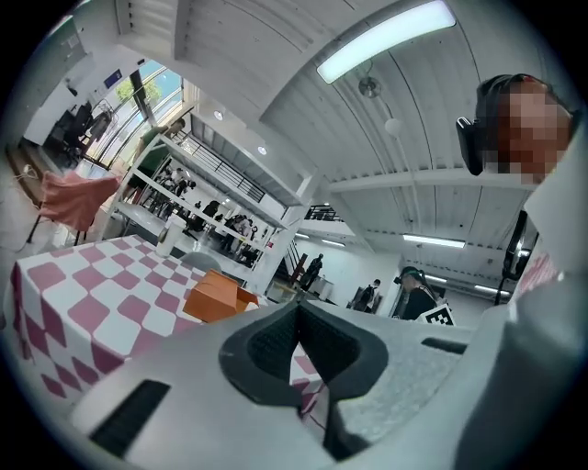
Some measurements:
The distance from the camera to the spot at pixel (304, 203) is 2024 mm.
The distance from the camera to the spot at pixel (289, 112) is 1747 mm.
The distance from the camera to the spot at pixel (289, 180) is 7068 mm.
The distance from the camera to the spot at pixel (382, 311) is 3822 mm.
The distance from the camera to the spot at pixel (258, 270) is 2191 mm.
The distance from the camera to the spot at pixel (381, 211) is 2880 mm.
